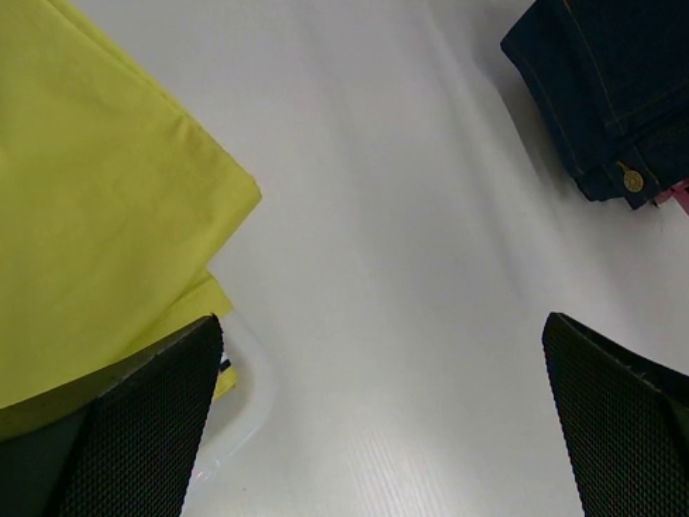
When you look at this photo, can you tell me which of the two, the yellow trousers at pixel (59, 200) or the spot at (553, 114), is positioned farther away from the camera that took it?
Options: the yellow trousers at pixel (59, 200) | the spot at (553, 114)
the spot at (553, 114)
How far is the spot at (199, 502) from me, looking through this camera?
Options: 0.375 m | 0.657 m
0.375 m
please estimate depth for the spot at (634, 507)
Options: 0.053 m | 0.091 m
0.091 m
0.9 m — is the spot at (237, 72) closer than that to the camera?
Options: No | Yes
Yes
